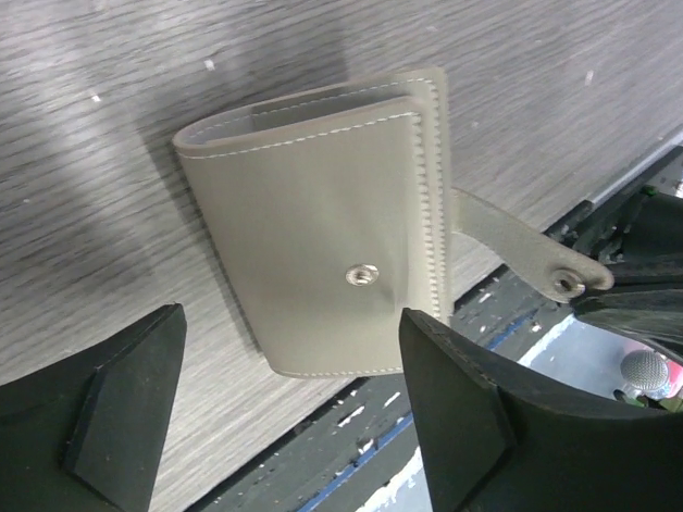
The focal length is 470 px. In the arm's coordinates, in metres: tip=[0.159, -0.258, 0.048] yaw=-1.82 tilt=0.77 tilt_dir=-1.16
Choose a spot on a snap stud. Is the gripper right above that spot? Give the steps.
Snap stud: at (362, 275)
Where the gripper would land: (263, 298)
Error right in the picture ≈ 0.019 m
Error up in the picture ≈ 0.013 m
Picture right, in the arm's axes = (cos(yaw), sin(yaw)) = (cos(-1.82), sin(-1.82)) = (-0.247, -0.969)
Picture up, in the arm's axes = (-sin(yaw), cos(yaw)) = (0.969, -0.247)
Move = error right · picture right + error up · picture up = 0.019 · (-0.247, -0.969) + 0.013 · (0.969, -0.247) = (0.008, -0.022) m
Target = tip + move = (0.159, -0.258) + (0.008, -0.022) = (0.167, -0.280) m
Distance to move = √(0.008² + (-0.022)²) = 0.023 m
Lined up (within 0.02 m)? 0.023 ≥ 0.02, so no
